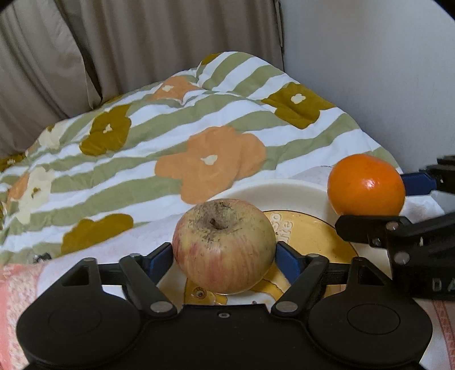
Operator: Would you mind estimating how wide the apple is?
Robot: 6.4 cm
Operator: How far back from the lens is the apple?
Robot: 11.8 cm
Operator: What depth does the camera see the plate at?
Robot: 19.3 cm
